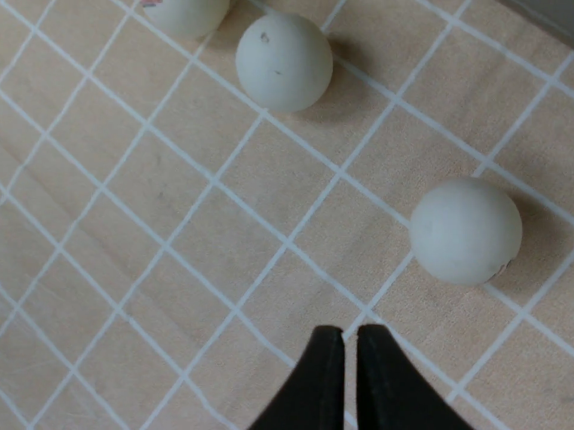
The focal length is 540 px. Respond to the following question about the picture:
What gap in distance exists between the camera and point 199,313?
255 mm

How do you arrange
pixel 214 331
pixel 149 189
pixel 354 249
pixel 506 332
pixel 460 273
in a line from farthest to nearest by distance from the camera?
pixel 149 189, pixel 214 331, pixel 354 249, pixel 506 332, pixel 460 273

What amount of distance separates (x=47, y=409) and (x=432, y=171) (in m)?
0.221

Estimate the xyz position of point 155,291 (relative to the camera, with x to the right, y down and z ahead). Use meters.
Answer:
(-0.062, 0.037, 0.264)

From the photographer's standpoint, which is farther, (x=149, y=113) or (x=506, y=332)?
(x=149, y=113)

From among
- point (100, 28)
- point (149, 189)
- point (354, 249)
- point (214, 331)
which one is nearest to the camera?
point (354, 249)

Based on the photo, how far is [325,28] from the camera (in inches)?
9.68

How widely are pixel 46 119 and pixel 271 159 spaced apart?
13.2cm

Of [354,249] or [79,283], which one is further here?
[79,283]

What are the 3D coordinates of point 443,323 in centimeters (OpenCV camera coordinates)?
(6.3, 4.4, 21.4)

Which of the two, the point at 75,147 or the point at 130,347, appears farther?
the point at 75,147

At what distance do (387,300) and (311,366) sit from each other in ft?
0.442

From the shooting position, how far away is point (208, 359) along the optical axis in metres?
0.250

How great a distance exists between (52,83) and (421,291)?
222mm

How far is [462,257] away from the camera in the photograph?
180 millimetres

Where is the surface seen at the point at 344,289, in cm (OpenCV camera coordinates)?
(2.5, 3.2, 23.1)

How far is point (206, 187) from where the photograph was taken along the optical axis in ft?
0.855

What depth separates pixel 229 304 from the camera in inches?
9.82

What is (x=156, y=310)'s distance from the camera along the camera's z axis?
263mm

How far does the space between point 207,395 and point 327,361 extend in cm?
16.9

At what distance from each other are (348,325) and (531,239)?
82 mm

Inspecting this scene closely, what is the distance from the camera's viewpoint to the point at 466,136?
0.218 m

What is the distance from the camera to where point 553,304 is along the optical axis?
199 mm
